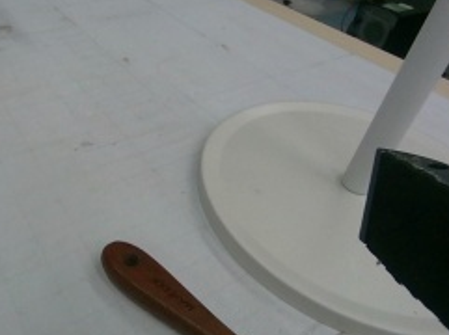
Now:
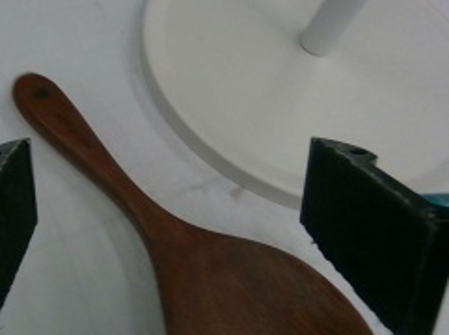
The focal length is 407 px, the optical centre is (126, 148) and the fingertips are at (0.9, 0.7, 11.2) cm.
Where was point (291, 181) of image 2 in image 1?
[391, 320]
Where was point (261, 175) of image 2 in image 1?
[358, 317]
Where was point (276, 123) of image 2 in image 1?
[352, 262]
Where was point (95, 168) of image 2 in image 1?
[203, 330]
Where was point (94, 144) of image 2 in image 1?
[195, 305]
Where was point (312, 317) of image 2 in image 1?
out of view
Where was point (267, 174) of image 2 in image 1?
[363, 314]
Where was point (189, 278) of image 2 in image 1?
out of view
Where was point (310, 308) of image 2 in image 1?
out of view
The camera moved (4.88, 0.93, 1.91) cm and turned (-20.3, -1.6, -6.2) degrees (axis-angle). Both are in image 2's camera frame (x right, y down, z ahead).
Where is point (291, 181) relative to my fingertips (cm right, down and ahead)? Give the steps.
Same point in image 1: (391, 320)
Lens distortion: small
With the camera's turn undone = (391, 320) rotated by (20.3, 1.6, 6.2) degrees = (371, 194)
Shift in x = 371 − 291 = 80 px
Pixels from centre = 371 − 126 = 245 px
Depth = (focal length × move right − pixels from centre × move ahead) / shift = (407 × 4.88 − 245 × 1.91) / 80 = (1986.16 − 467.95) / 80 = 1518.21 / 80 = 19.0 cm
Right of the camera = (x − centre x) × depth / focal length = (291 − 126) × 19.0 / 407 = 7.7 cm
Down from the camera = (y − centre y) × depth / focal length = (181 − 148) × 19.0 / 407 = 1.5 cm
Offset = (right, down, depth) − fingertips = (7.7, 1.5, 19.0) − (0.9, 0.7, 11.2) = (6.8, 0.8, 7.8) cm
Between the fingers? no
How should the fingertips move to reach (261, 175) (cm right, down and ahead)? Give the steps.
Same point in image 1: (358, 317)
Lens distortion: small
With the camera's turn undone = (358, 317) rotated by (20.3, 1.6, 6.2) degrees = (342, 188)
Shift in x = 342 − 261 = 81 px
Pixels from centre = 342 − 126 = 216 px
Depth = (focal length × move right − pixels from centre × move ahead) / shift = (407 × 4.88 − 216 × 1.91) / 81 = (1986.16 − 412.56) / 81 = 1573.6 / 81 = 19.4 cm
Right of the camera = (x − centre x) × depth / focal length = (261 − 126) × 19.4 / 407 = 6.4 cm
Down from the camera = (y − centre y) × depth / focal length = (175 − 148) × 19.4 / 407 = 1.3 cm
Offset = (right, down, depth) − fingertips = (6.4, 1.3, 19.4) − (0.9, 0.7, 11.2) = (5.5, 0.6, 8.2) cm
Between the fingers? no
